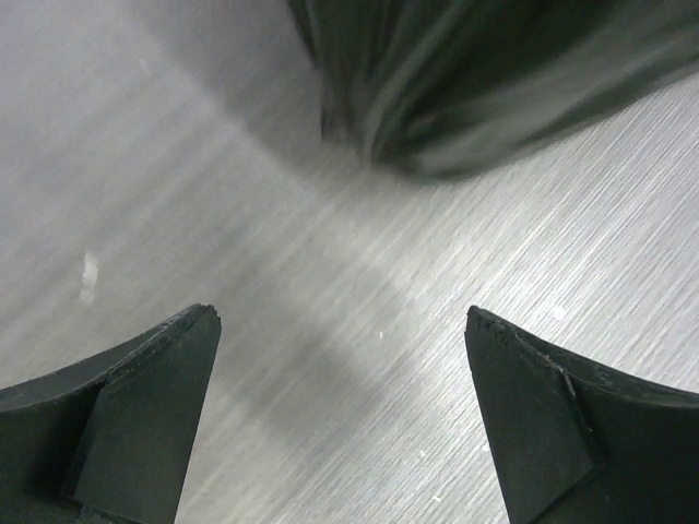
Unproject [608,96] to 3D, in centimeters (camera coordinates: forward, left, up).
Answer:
(23.4, -14.2, 9.3)

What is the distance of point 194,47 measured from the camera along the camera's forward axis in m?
0.220

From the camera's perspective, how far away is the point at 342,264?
21.5 centimetres

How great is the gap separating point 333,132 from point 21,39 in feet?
0.532

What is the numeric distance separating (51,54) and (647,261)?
328 mm

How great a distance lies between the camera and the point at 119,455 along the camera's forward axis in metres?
0.084

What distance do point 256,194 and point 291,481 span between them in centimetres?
14.0

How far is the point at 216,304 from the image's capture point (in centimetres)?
20.7

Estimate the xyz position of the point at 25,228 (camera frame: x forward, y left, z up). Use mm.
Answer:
(203, 156, 17)

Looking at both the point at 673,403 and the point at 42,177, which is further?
the point at 42,177

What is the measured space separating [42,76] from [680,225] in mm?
344

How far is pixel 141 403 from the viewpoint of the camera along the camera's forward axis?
0.093 m

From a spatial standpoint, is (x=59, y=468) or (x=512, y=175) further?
(x=512, y=175)

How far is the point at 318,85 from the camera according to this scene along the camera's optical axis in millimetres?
224

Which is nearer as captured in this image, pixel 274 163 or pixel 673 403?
pixel 673 403

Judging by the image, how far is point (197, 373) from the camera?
128mm

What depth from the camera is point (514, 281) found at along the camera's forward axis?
222 millimetres

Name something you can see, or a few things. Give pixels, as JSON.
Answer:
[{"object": "bag", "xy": [492, 76]}]
